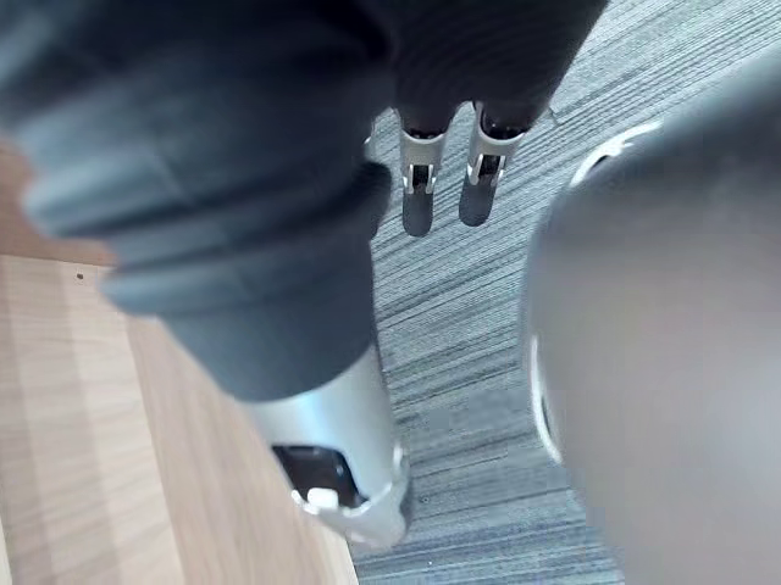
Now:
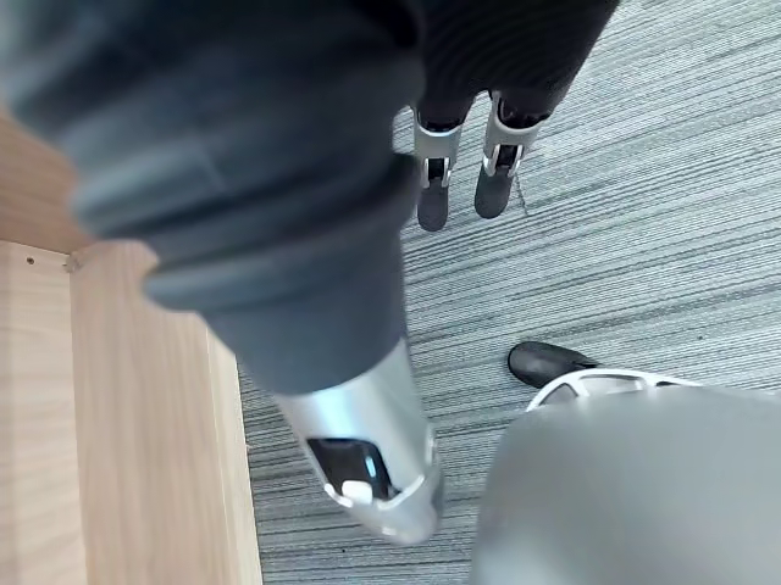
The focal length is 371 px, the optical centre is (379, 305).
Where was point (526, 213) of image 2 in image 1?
[556, 123]
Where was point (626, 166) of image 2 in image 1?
[657, 48]
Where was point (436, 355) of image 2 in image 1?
[483, 291]
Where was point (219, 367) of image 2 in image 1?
hidden
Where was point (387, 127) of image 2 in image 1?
on the gripper
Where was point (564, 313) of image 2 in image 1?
hidden
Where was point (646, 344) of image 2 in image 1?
hidden
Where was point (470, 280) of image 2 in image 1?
[507, 207]
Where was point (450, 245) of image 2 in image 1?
hidden
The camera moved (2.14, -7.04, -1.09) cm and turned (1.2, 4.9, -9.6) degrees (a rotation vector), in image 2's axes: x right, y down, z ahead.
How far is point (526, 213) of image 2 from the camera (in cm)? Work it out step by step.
Match in image 1: (556, 123)
Lens distortion: small
Corrected for the turn = (556, 123) rotated by (-1.2, -4.9, 9.6) degrees = (543, 167)
Parallax in y = 167 - 213 = -46 px
Pixels from centre = 167 - 305 = -138 px
Depth = (focal length * move down - pixels from centre * move ahead) / parallax = (371 * (-7.04) - (-138) * (-1.09)) / (-46) = (-2611.84 - 150.42) / (-46) = -2762.26 / (-46) = 60.0 cm
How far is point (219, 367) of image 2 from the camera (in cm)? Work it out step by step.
Match in image 1: hidden, so can't triangulate
Estimated depth ≈ 71.2 cm
